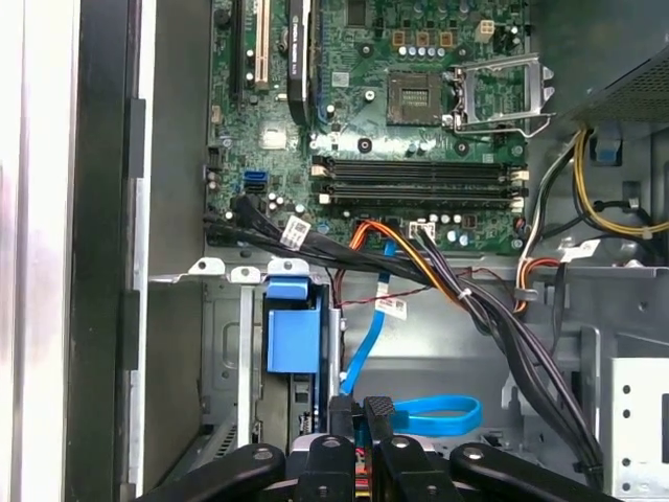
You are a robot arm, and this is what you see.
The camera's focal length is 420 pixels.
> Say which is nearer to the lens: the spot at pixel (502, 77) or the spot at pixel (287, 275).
The spot at pixel (287, 275).
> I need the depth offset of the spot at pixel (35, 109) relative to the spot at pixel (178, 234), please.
About 0.091m.
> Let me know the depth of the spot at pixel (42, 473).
About 0.328m.
